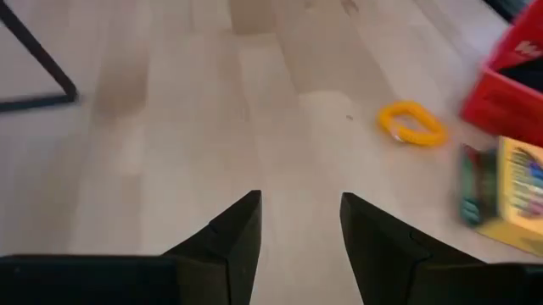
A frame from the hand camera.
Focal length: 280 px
(1) Which one is more in the foreground, the point at (x=58, y=138) or the point at (x=399, y=224)?
Solution: The point at (x=399, y=224).
(2) Which one is more in the foreground, the point at (x=243, y=279) or the point at (x=331, y=159)?
Solution: The point at (x=243, y=279).
(3) Which one is more in the foreground, the point at (x=299, y=231) or the point at (x=37, y=134)?
Solution: The point at (x=299, y=231).
(4) How far does the camera sit from the point at (x=486, y=236)?
Solution: 21.3 cm.
